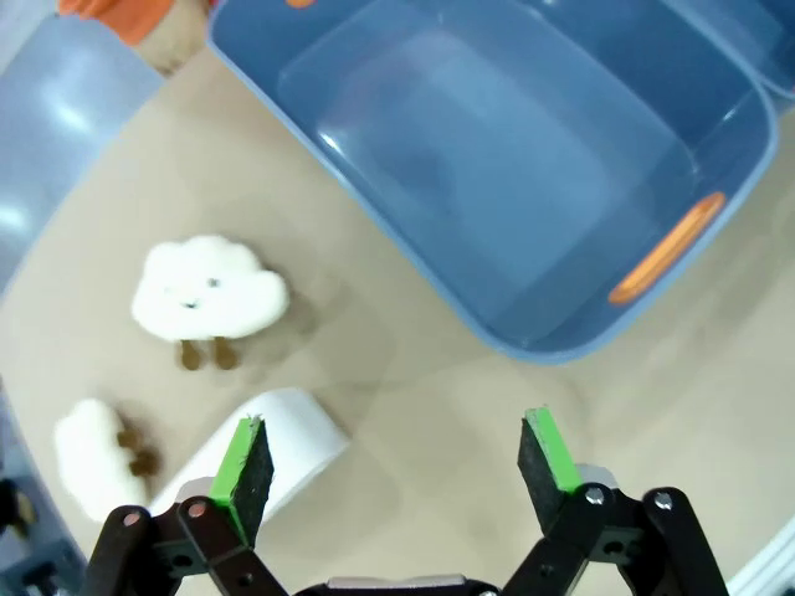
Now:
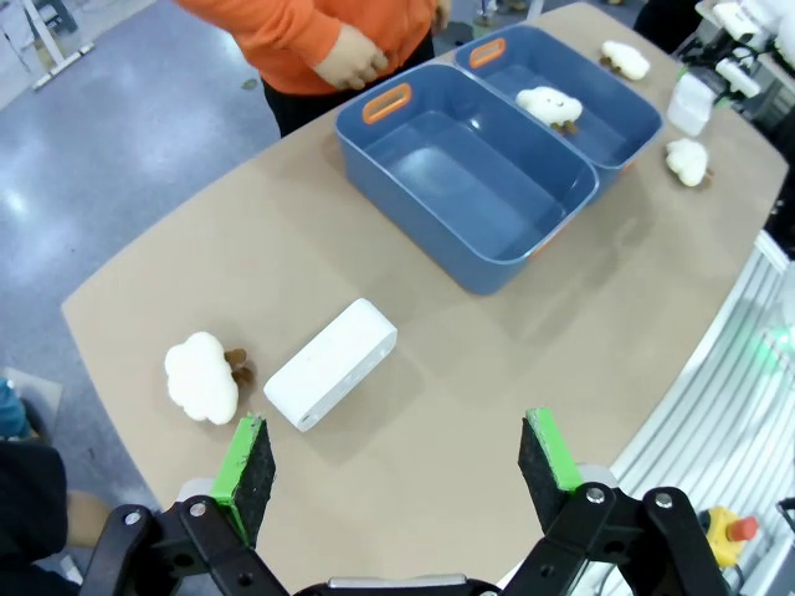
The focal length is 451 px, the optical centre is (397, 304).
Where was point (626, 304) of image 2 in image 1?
[781, 358]
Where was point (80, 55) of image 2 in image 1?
out of view
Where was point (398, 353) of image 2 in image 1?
[359, 447]
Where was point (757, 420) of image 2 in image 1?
out of view
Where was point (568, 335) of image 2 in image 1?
[675, 424]
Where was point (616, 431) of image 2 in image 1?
hidden
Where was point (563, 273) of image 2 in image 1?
[686, 296]
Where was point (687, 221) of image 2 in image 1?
out of view
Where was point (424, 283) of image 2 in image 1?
[416, 317]
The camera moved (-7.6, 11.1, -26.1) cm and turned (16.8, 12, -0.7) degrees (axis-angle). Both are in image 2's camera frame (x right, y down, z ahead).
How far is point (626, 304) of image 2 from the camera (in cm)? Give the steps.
In image 1: (781, 358)
Lens distortion: too large to triangulate
Estimated depth ≈ 51.7 cm
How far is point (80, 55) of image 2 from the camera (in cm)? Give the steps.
In image 1: out of view, so can't triangulate
Estimated depth ≈ 214.8 cm
